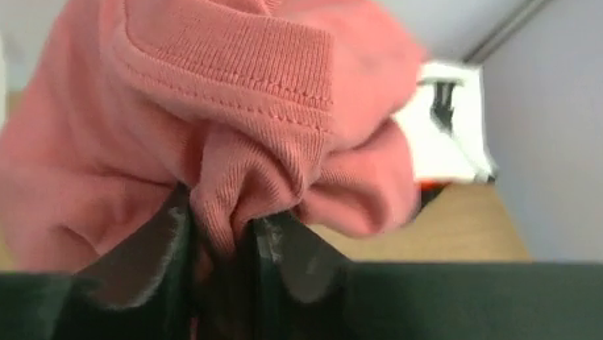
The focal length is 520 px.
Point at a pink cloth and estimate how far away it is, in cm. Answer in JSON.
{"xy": [227, 71], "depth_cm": 11.0}
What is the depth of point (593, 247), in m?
0.812
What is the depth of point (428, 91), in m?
0.859
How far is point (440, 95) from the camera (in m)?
0.865
